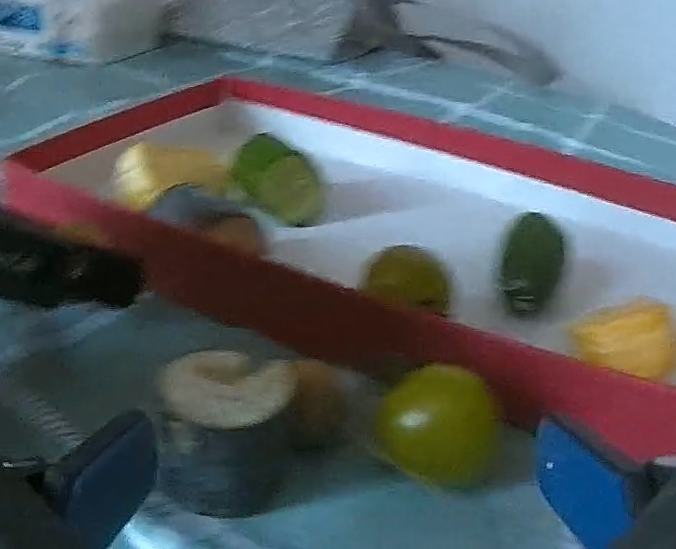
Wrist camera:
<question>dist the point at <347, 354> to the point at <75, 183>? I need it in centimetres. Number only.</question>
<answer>17.1</answer>
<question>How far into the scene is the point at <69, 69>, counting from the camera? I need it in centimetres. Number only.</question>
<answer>54.4</answer>
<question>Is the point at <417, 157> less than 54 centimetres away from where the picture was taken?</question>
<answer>Yes.</answer>
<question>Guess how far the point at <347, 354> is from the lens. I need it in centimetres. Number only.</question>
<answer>25.3</answer>
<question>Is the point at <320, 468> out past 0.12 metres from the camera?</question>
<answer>Yes.</answer>
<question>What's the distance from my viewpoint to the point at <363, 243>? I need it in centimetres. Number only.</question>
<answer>33.8</answer>
